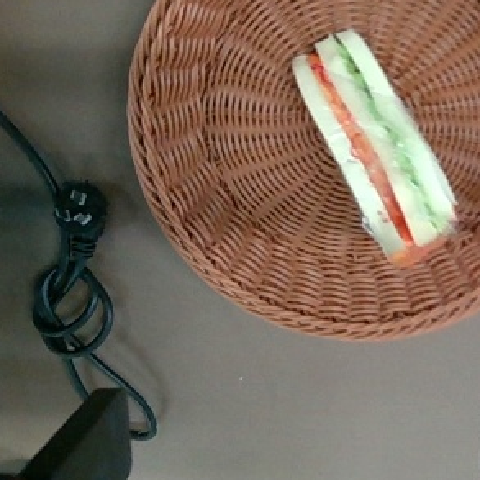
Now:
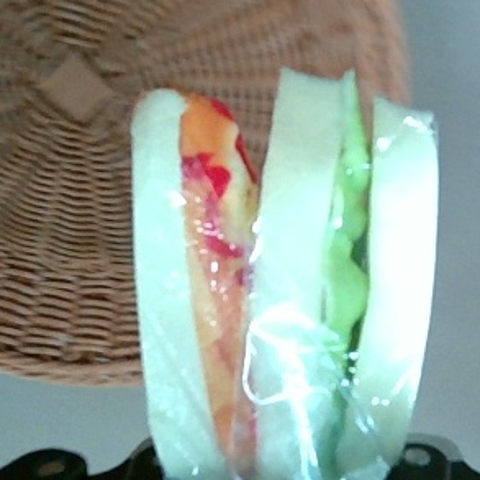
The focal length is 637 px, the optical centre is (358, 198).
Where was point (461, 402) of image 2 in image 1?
out of view
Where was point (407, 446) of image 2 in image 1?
on the gripper
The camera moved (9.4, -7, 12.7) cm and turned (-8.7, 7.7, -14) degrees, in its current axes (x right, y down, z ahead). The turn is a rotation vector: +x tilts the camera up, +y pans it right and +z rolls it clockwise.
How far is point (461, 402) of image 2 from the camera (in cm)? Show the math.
Match in image 1: out of view, so can't triangulate
Depth by eye ≈ 41.2 cm
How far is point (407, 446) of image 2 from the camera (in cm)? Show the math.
Match in image 1: it moves with the camera, so can't triangulate
Depth by eye ≈ 11.8 cm
